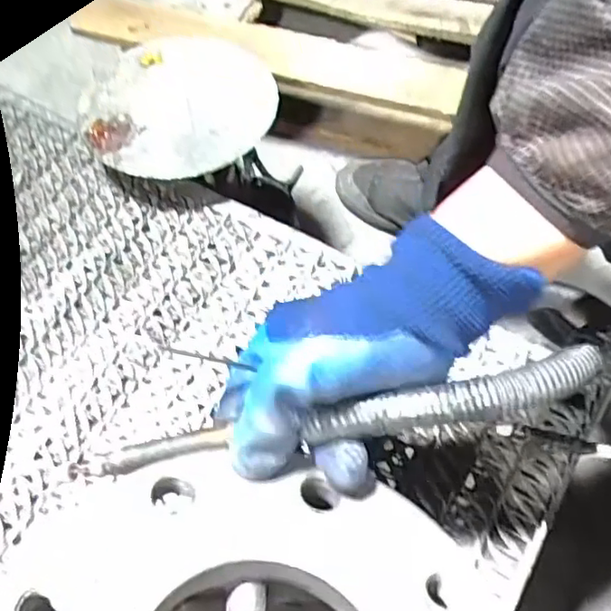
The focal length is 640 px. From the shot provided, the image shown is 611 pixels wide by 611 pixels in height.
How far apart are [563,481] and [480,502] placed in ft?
0.18

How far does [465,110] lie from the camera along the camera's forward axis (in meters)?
0.43

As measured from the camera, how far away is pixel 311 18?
32.45 inches

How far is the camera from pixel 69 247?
20.53 inches

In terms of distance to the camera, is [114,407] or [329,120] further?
[329,120]

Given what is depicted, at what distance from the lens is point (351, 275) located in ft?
1.63

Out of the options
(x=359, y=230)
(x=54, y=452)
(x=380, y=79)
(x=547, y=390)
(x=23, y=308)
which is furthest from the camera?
(x=359, y=230)

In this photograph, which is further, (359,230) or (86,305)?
(359,230)

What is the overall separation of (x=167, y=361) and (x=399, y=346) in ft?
0.80

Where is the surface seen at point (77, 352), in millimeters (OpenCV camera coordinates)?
(-170, 35, 476)

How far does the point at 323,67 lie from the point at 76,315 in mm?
399

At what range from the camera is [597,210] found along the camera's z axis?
239 millimetres

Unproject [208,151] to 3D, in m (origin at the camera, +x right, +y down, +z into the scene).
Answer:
(-0.078, -0.123, 0.508)

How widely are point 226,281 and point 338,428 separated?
23.1 centimetres

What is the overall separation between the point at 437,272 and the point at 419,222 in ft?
0.08

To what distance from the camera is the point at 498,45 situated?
0.38m

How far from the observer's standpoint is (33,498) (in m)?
0.43

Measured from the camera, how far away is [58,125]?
58.7 centimetres

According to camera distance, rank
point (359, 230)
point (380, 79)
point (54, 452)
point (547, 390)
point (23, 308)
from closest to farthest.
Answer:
point (547, 390)
point (54, 452)
point (23, 308)
point (380, 79)
point (359, 230)

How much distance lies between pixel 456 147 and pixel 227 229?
191 mm

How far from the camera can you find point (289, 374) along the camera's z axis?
10.68 inches

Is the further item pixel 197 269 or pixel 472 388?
pixel 197 269

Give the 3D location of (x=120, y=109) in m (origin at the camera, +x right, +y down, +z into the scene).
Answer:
(-0.155, -0.164, 0.535)
